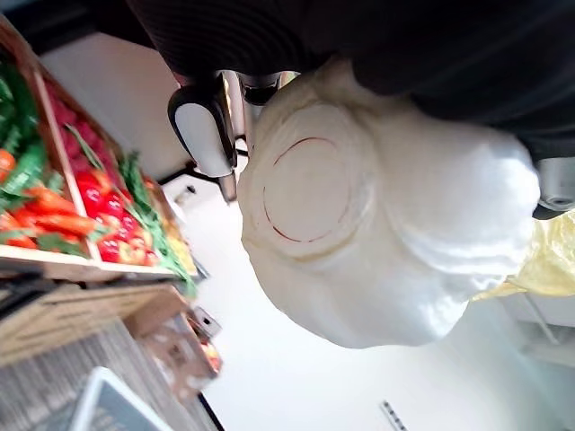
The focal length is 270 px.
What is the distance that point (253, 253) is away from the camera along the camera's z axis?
8.2 cm

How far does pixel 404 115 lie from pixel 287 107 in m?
0.031

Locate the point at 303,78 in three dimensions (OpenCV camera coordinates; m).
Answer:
(0.002, -0.040, 0.074)

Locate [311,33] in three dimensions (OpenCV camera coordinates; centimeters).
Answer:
(0.3, -3.7, 5.3)

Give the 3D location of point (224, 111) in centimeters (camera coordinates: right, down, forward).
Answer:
(-2.6, -4.1, 9.9)

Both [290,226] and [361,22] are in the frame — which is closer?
[361,22]

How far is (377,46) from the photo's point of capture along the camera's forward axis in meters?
0.048

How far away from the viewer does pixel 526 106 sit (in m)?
0.046

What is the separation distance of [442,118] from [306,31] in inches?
1.29

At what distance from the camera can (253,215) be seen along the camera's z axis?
3.25 inches

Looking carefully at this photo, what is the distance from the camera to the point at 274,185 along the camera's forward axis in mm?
78

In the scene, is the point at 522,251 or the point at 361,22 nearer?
the point at 361,22

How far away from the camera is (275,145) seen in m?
0.076

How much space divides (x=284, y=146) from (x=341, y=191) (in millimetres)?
21

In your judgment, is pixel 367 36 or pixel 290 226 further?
pixel 290 226

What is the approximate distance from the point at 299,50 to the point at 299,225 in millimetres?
45

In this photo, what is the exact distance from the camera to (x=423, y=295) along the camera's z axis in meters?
0.065

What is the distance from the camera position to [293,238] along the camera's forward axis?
7.3 centimetres

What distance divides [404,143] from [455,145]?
10 millimetres

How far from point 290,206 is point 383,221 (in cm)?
2.5

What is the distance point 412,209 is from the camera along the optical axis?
0.203ft
